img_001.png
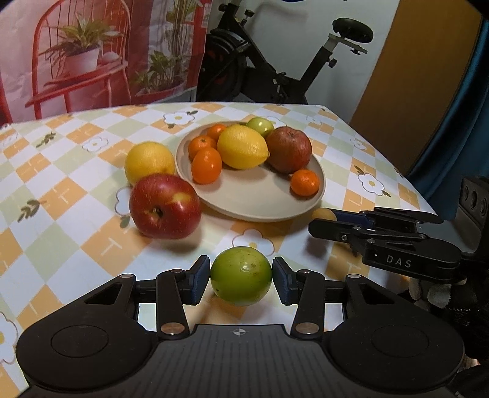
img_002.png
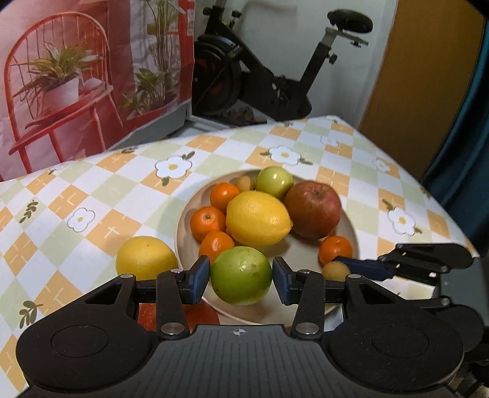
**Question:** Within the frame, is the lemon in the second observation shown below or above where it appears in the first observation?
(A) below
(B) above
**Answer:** A

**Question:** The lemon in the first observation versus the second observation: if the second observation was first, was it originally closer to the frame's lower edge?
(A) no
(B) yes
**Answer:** B

